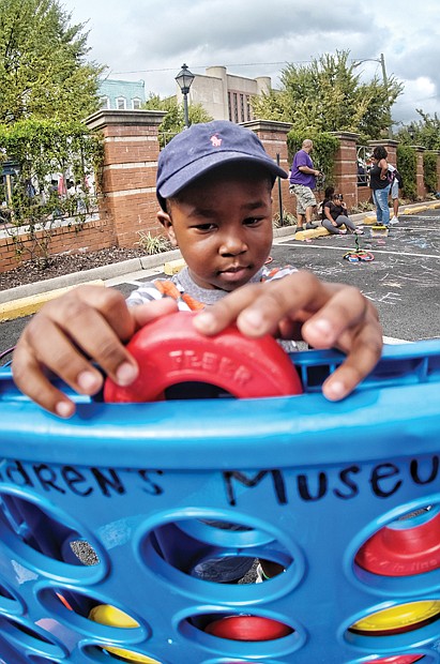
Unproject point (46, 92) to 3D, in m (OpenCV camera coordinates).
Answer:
(-5.19, -7.16, 15.72)

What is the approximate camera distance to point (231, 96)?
6775cm

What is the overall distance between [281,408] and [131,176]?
30.4 ft

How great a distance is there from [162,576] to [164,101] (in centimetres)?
4851

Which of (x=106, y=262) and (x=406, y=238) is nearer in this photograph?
(x=106, y=262)

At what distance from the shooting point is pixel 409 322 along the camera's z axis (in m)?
4.68

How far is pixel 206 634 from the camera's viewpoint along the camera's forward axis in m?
0.83

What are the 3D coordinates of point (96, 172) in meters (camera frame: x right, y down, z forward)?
(-2.12, -2.73, 9.02)

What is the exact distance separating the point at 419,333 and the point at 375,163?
8.06 m

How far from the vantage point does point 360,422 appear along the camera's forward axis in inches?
22.4

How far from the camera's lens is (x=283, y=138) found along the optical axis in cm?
1323

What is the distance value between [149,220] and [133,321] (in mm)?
9111

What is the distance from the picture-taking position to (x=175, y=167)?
1381 millimetres

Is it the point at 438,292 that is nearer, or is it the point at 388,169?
the point at 438,292

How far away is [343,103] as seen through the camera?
79.3 ft

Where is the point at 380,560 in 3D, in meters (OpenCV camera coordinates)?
(0.22, 0.31, 0.72)

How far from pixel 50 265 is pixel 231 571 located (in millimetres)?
7184

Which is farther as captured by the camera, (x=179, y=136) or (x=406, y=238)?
(x=406, y=238)

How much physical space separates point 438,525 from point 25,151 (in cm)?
793

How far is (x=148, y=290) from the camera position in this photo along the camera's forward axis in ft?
4.78

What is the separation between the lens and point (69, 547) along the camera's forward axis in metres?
0.94

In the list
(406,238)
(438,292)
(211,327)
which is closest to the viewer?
(211,327)

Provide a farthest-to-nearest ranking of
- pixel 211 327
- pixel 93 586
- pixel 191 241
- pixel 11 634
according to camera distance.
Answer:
pixel 191 241
pixel 11 634
pixel 93 586
pixel 211 327
